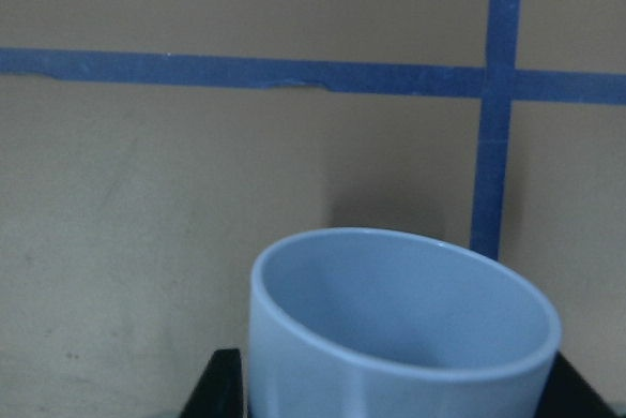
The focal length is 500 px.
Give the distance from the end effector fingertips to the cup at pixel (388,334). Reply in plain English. The gap from the gripper tips to the cup at pixel (388,334) is around 0.9cm.
